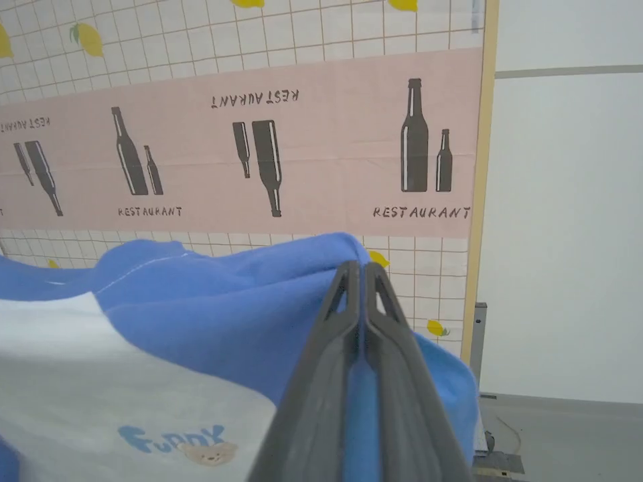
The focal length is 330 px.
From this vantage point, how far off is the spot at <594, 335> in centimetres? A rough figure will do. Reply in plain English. Depth: 75 cm.
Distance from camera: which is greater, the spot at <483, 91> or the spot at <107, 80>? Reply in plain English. Probably the spot at <107, 80>.
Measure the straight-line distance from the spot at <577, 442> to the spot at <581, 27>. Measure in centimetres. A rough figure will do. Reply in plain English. My estimate is 99 cm.
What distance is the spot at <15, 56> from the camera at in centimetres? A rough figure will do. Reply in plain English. The depth is 74 cm.
